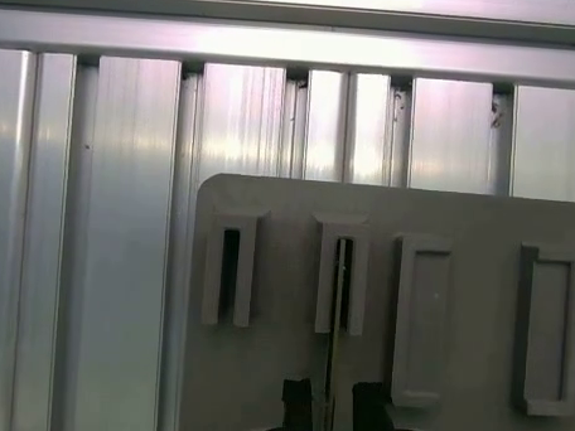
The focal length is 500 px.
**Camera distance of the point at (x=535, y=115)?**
19.0 cm

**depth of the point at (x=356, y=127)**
19.0 cm

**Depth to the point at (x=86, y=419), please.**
18.8 cm

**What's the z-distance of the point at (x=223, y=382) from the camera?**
18.2 cm

